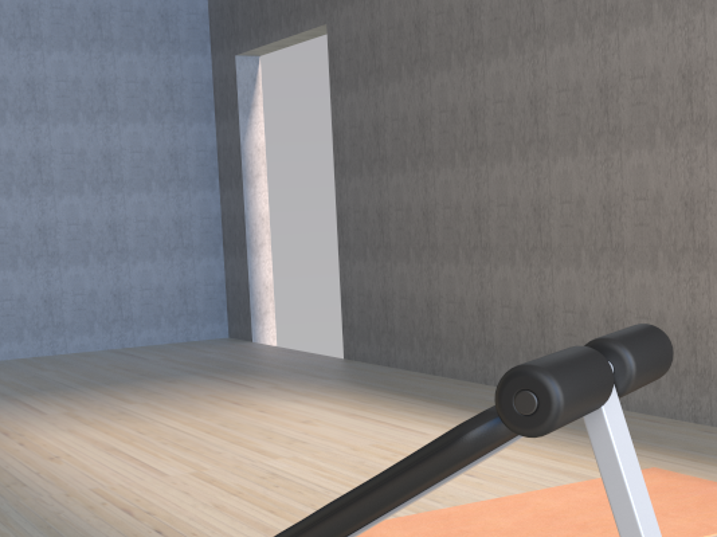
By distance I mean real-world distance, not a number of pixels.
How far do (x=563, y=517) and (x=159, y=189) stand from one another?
19.5 feet

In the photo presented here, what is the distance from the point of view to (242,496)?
154 inches

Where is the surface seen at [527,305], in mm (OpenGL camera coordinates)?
(814, -179, -5729)

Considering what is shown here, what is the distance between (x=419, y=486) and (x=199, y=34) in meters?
7.90

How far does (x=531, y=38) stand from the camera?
5577 mm

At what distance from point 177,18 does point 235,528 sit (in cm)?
605

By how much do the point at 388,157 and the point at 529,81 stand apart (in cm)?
138

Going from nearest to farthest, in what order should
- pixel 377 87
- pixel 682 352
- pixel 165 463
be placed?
pixel 165 463 < pixel 682 352 < pixel 377 87

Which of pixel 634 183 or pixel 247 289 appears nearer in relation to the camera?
pixel 634 183

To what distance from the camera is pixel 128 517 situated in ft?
12.2

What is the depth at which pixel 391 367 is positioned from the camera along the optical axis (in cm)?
693

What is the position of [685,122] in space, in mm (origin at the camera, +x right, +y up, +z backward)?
(1297, 576, -4730)

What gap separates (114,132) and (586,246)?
14.6ft

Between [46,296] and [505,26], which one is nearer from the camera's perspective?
[505,26]

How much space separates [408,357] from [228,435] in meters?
1.92

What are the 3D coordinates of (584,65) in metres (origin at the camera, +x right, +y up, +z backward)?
(0.99, 0.89, -5.25)

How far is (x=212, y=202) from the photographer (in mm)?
9046

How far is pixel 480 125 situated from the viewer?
5986mm

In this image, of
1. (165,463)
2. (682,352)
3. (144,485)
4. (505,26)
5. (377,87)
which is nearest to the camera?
(144,485)

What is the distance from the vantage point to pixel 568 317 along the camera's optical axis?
17.9 feet

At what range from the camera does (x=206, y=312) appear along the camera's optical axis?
29.6 feet

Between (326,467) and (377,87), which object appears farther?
(377,87)

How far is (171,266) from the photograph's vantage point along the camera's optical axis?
350 inches
